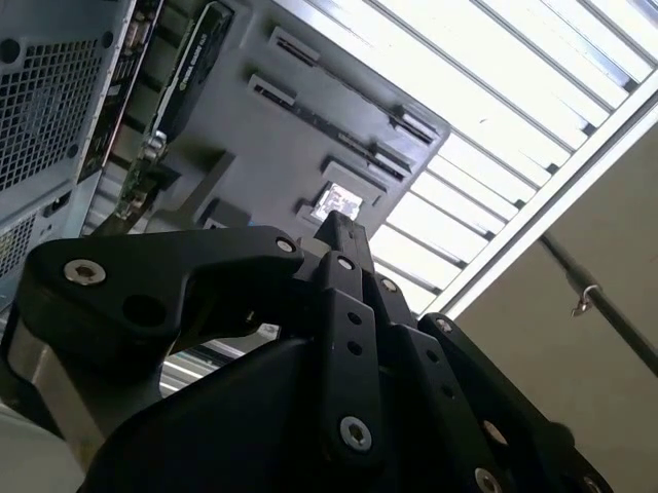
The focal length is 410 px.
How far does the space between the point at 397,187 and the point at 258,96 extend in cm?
13.8

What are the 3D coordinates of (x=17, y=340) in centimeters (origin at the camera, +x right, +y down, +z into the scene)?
(-5.5, 1.7, 7.1)

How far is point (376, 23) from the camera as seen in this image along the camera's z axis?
29.9 cm

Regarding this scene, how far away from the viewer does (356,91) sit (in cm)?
31.6

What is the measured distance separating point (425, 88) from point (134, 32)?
0.213 metres

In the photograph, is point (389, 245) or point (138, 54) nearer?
point (138, 54)

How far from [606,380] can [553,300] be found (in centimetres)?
51.0

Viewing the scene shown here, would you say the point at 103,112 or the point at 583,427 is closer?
the point at 103,112

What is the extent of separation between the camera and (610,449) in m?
1.772

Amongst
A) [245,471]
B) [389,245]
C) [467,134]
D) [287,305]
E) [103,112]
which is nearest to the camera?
[245,471]

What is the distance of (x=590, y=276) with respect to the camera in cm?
52.7

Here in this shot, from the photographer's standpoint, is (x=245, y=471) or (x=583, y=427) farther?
(x=583, y=427)

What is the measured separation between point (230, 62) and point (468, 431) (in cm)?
30.8

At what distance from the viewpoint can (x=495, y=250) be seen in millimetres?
396

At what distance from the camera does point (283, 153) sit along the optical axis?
0.343 metres

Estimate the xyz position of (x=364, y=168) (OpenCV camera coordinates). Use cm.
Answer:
(3.1, -6.6, 34.6)

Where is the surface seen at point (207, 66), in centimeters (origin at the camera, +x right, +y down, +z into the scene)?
(-8.0, -11.8, 26.6)

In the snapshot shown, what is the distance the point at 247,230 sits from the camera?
0.107 m

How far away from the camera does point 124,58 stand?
0.278 meters

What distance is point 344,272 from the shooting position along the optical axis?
11.4cm

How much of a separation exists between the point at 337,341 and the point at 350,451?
0.97 inches

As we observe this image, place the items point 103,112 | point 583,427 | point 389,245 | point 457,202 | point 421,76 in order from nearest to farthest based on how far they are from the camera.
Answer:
point 103,112 < point 421,76 < point 457,202 < point 389,245 < point 583,427

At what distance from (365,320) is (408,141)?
0.269 meters
